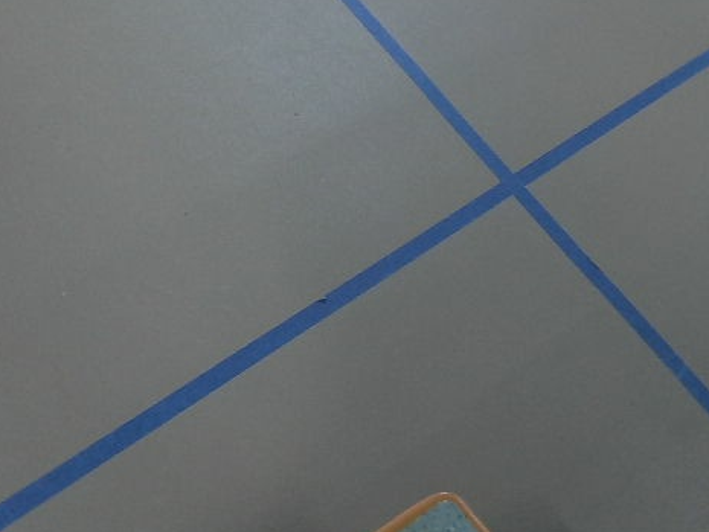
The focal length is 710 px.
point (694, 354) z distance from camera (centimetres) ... 37.6
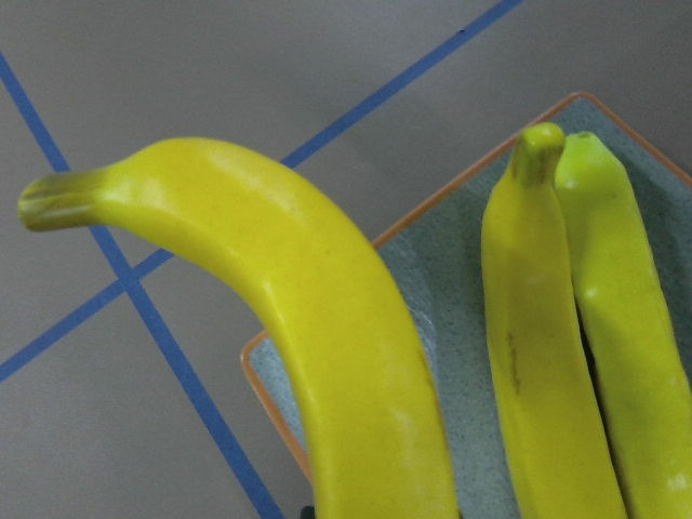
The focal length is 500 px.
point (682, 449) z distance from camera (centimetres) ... 18.0
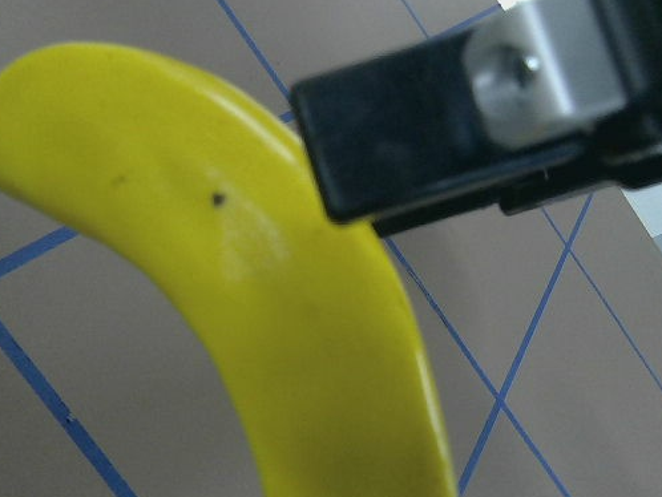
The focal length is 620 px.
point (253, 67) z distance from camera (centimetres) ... 64.7
